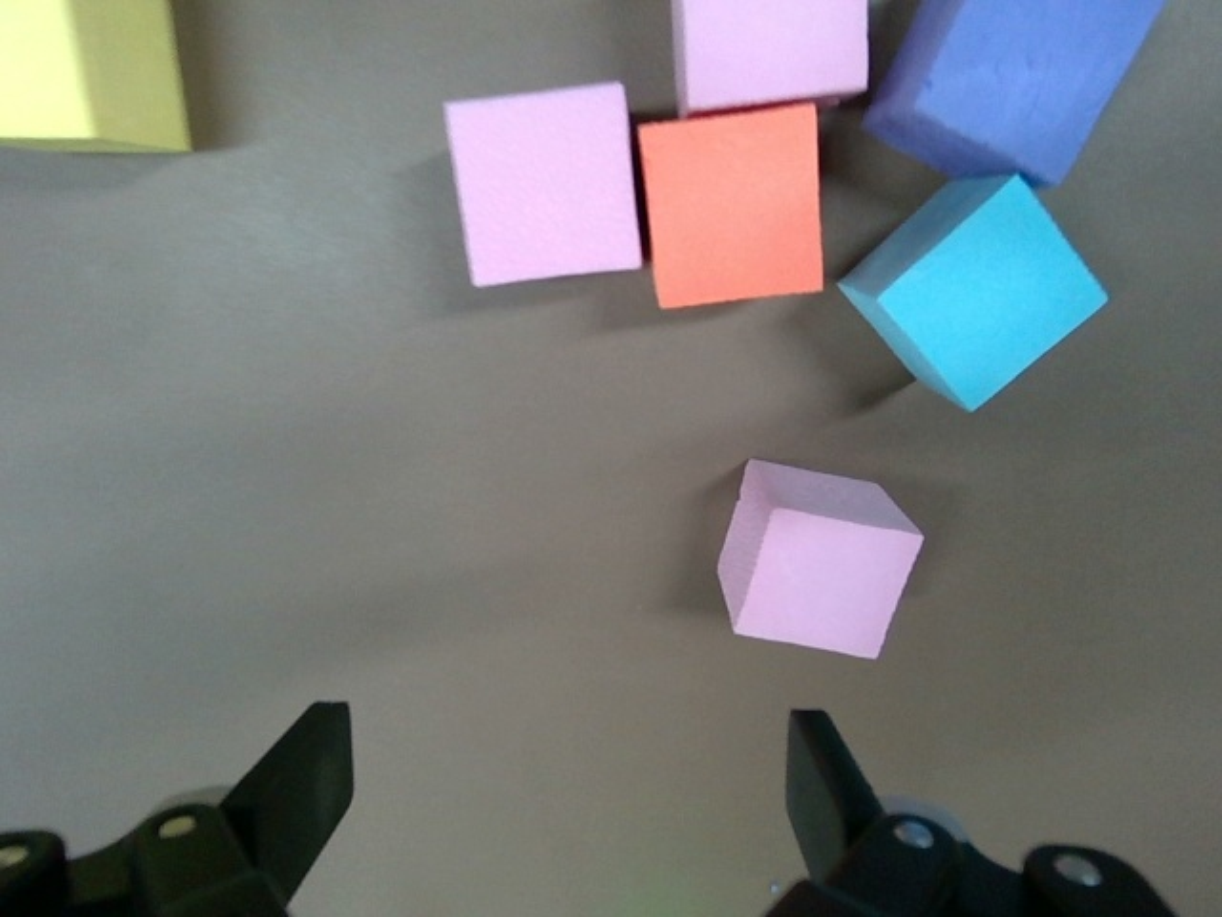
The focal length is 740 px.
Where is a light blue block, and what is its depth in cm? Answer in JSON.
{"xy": [978, 285], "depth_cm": 26.2}
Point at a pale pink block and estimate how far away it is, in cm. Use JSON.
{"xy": [745, 52], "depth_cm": 23.9}
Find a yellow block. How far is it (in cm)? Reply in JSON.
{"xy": [90, 85], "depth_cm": 25.5}
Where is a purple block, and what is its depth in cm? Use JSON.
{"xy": [999, 86], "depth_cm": 24.1}
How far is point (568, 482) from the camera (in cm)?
35.3
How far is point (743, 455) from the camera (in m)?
0.347
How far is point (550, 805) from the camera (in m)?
0.416
